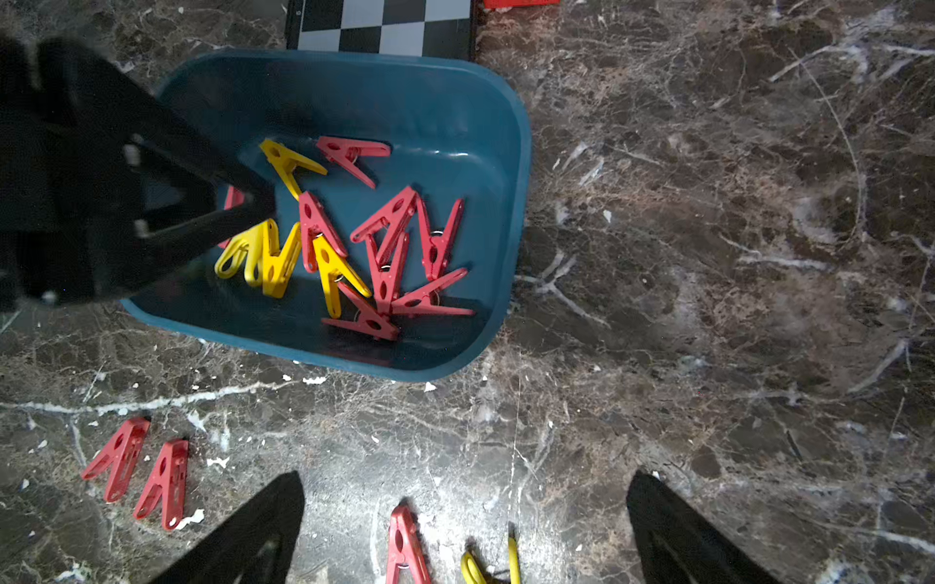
Relative to my fingertips, how far to the side is the red clothespin at (118, 455)? Give it in cm. Answer in JSON. Positive means right.
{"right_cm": -25.5}
up or down in the cam view to aim at the checkered board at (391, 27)
Answer in JSON.
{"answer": "up"}
Side offset from my fingertips to the checkered board? Give it in cm. Answer in JSON. Count right as positive.
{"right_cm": -5.3}
you need to point at the yellow pin at (284, 159) - up or down in your camera picture? Answer in JSON.
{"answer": "up"}
What is the remaining forward travel for the fingers to reach the yellow pin at (284, 159)? Give it in cm. Answer in JSON.
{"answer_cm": 20.5}
What lateral offset do the fingertips have to make up to be aligned with the yellow pin at (284, 159)? Give it in cm. Answer in JSON. Count right as positive.
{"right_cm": -13.8}
